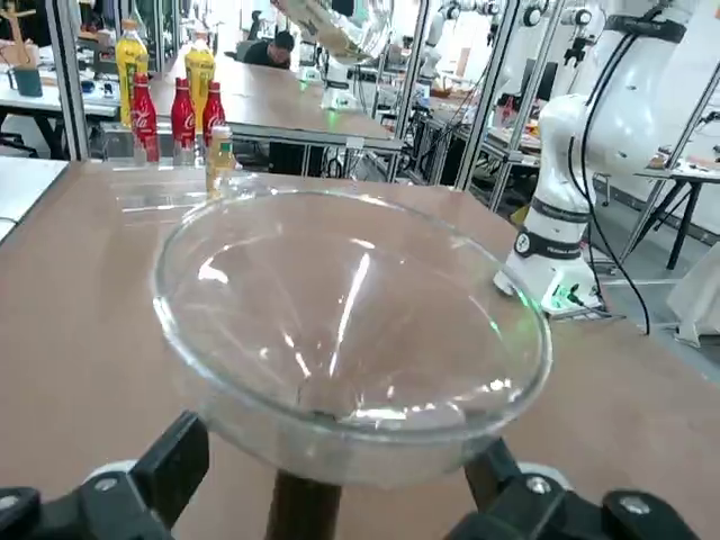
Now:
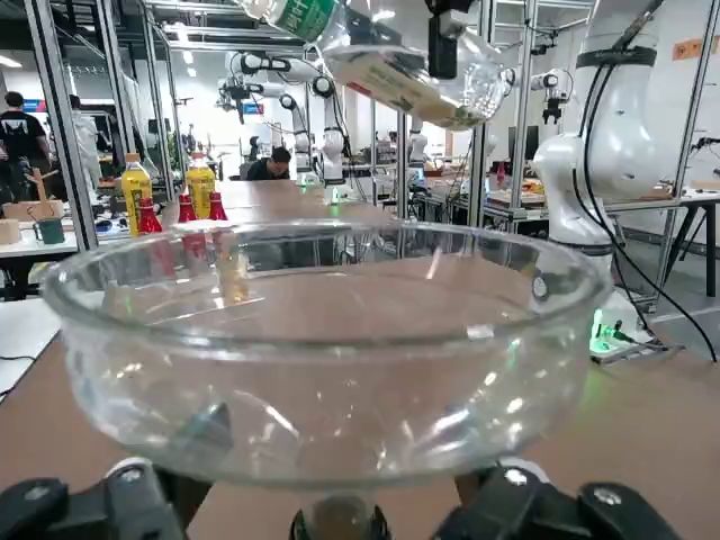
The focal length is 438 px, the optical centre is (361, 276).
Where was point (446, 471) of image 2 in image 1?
moved
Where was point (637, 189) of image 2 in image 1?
[626, 168]
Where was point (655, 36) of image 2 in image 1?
[689, 10]
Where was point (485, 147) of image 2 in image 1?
[498, 81]
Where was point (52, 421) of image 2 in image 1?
[38, 287]
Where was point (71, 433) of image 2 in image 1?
[57, 302]
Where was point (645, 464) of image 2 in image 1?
[559, 409]
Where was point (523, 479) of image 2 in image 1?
on the gripper
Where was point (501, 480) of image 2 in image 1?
on the gripper
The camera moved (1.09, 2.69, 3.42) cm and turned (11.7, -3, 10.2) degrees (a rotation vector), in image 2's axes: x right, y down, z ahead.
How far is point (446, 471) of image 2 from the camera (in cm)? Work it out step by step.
Same point in image 1: it moved, so can't triangulate
Depth ≈ 9.0 cm
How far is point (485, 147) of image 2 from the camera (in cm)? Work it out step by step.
Same point in image 1: (498, 81)
Lens distortion: small
Without the rotation = (498, 81) rotated by (-11.7, 3, -10.2) degrees = (486, 157)
Parallax in y = 157 - 147 = 10 px
Pixels from centre = 157 - 276 = -119 px
Depth = (focal length · move down - pixels from centre · move ahead) / parallax = (438 · 2.69 - (-119) · 3.42) / 10 = (1178.22 - (-406.98)) / 10 = 1585.2 / 10 = 158.5 cm
